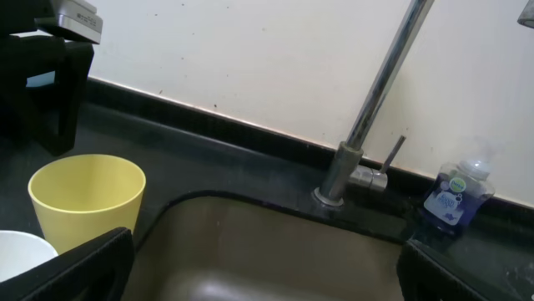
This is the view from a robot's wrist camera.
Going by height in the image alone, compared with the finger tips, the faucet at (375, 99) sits higher.
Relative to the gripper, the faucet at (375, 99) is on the right.
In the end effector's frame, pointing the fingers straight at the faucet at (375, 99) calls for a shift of 14.7 cm to the right and 3.8 cm down.
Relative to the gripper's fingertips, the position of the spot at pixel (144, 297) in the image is lower.
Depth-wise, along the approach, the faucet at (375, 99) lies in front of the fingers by 30.3 cm.
